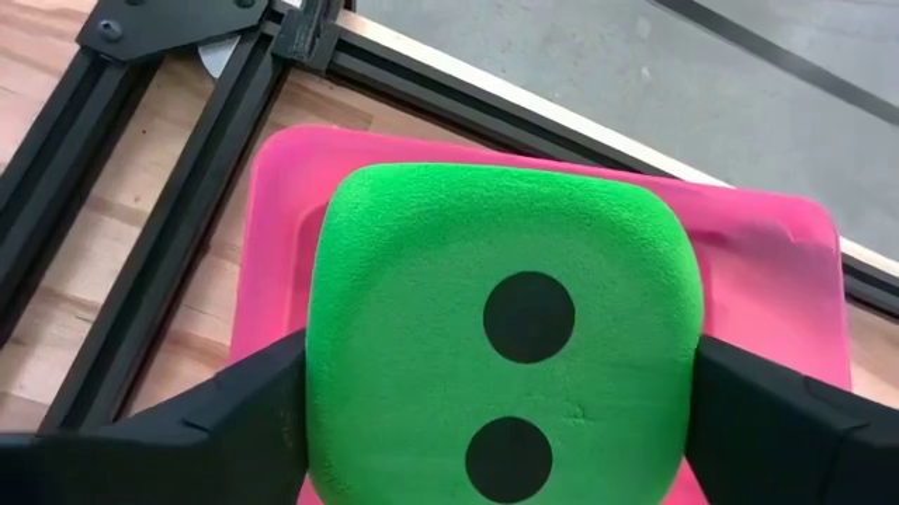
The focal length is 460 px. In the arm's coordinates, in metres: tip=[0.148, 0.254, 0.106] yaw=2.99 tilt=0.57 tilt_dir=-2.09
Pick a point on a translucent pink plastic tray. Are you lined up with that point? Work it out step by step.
Translucent pink plastic tray: pixel (763, 236)
Going straight down, the gripper lands at: (495, 336)
Offset right in the image ≈ 0.171 m
Offset up in the image ≈ 0.049 m
Image right, in the arm's axes = (cos(yaw), sin(yaw)) = (cos(2.99), sin(2.99)) = (-0.989, 0.151)
Image up, in the arm's axes = (-sin(yaw), cos(yaw)) = (-0.151, -0.989)
Move = offset right × image right + offset up × image up = 0.171 × (-0.989, 0.151) + 0.049 × (-0.151, -0.989) = (-0.177, -0.023) m
Target = tip + move = (0.148, 0.254) + (-0.177, -0.023) = (-0.029, 0.231) m
Distance to move = √((-0.177)² + (-0.023)²) = 0.178 m
Lined up (within 0.02 m)? 0.178 ≥ 0.02, so no
